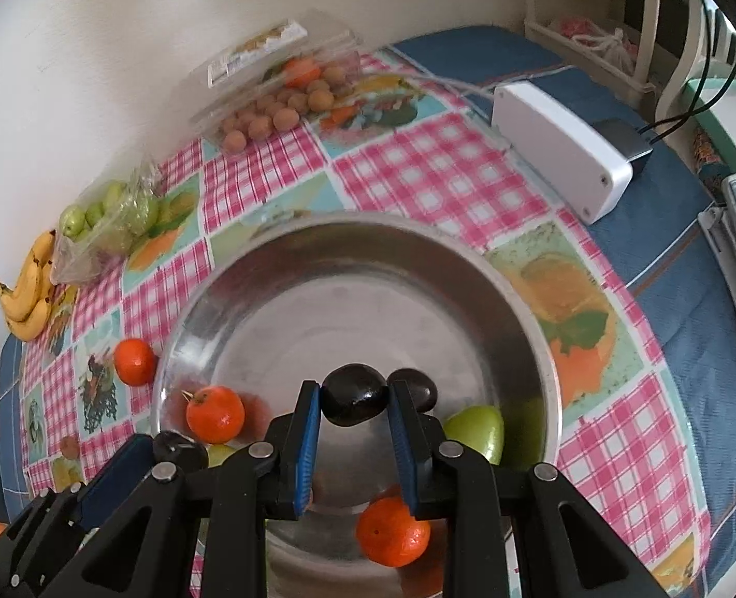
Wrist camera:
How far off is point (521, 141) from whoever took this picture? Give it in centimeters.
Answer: 20 cm.
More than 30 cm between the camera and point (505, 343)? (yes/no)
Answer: No.
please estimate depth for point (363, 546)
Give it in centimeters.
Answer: 12 cm.
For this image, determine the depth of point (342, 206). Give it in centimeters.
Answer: 22 cm.
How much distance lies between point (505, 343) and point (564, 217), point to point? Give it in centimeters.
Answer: 11 cm.
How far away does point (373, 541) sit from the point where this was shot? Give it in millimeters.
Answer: 115 mm.
